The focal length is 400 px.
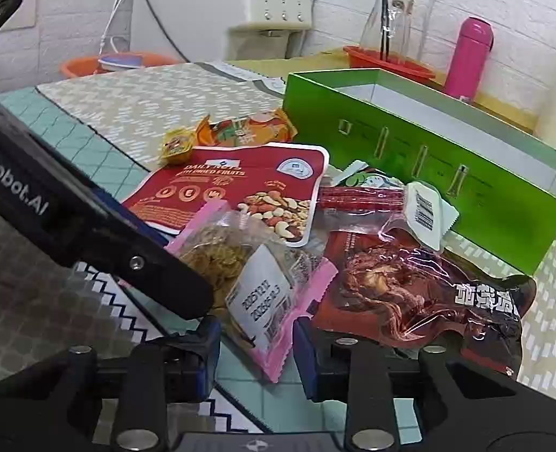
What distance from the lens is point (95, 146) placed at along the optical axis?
0.33 m

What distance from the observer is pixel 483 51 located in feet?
2.03

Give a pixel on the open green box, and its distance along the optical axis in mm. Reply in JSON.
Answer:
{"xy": [445, 154], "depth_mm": 299}

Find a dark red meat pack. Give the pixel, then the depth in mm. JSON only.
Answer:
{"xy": [418, 289], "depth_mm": 212}

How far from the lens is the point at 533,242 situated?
273 millimetres

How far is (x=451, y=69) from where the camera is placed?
26.36 inches

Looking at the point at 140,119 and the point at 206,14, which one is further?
the point at 206,14

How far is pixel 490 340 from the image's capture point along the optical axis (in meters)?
0.19

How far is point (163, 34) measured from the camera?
914 millimetres

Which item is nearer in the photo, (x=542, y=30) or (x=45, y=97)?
(x=45, y=97)

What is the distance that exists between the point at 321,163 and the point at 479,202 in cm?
13.2

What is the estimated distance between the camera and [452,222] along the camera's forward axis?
29.5cm

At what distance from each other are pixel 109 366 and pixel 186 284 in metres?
0.05

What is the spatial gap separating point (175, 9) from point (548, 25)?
0.83 metres

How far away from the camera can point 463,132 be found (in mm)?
471

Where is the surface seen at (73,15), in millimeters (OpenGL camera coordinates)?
(-561, 589, -902)

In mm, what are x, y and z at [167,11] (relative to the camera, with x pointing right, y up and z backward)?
(-268, 536, -873)

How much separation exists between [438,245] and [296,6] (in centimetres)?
78.1

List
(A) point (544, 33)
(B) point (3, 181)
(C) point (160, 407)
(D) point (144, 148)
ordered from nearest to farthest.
1. (C) point (160, 407)
2. (B) point (3, 181)
3. (D) point (144, 148)
4. (A) point (544, 33)
